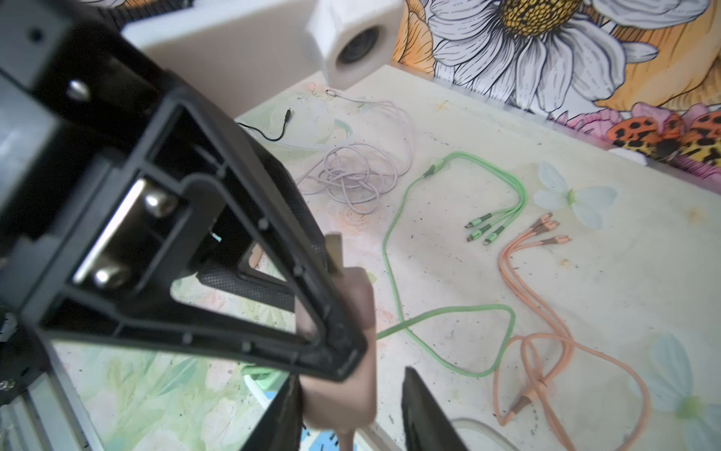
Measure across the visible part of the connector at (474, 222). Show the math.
Real size ≈ 4.1 cm
Edge pixels: (465, 227), (492, 215)
Size in the image = √((492 − 465)² + (227 − 215)²) = 30 px
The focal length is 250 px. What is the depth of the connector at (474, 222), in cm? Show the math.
Depth = focal length × real size ÷ size in the image = 250 × 4.1 ÷ 30 = 34.2 cm
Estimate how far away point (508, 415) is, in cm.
25.6
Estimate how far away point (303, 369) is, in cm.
7.5
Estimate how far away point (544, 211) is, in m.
0.356
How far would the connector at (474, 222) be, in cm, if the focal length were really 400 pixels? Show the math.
Depth = focal length × real size ÷ size in the image = 400 × 4.1 ÷ 30 = 54.7 cm
